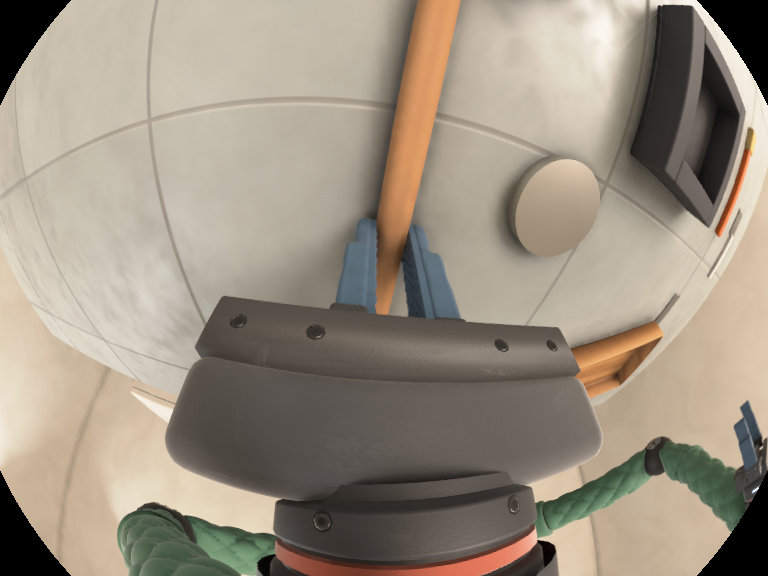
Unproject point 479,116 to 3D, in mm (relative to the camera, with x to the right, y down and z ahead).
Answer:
(48, -87, 103)

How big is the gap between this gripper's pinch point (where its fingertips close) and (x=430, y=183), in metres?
0.040

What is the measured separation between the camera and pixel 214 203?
5.09 inches

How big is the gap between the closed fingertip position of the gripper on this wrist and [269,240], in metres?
0.076

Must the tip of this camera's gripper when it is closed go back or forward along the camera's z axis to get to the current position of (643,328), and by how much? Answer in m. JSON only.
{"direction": "forward", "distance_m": 0.072}

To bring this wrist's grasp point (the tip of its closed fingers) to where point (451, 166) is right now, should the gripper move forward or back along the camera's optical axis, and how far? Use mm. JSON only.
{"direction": "back", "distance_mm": 27}

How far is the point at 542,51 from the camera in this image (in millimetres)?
73

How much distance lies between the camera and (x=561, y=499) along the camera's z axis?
17.67 inches

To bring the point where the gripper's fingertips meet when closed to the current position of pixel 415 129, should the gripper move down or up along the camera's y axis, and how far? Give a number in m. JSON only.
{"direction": "up", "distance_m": 0.038}

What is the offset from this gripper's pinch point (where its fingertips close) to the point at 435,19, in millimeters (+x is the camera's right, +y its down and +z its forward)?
(18, -79, -88)

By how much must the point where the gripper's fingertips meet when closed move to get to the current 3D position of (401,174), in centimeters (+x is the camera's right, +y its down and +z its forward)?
(0.5, -2.2, -3.9)

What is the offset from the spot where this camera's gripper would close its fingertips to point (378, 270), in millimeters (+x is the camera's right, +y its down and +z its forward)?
(-6, 21, -2)

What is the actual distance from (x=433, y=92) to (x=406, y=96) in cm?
1.2

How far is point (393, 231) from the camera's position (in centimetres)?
13.1

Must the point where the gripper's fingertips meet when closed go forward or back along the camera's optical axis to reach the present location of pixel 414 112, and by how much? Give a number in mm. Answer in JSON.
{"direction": "back", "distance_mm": 58}

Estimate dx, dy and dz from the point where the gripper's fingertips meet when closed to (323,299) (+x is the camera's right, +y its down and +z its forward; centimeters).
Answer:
(-4.7, 3.9, 3.4)

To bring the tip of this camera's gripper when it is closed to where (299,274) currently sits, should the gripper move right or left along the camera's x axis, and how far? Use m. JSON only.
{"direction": "left", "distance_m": 0.061}

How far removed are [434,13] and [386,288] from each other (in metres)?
0.150

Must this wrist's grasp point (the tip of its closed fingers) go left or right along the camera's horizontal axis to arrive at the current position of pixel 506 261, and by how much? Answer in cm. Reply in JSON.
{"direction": "right", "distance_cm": 8.2}
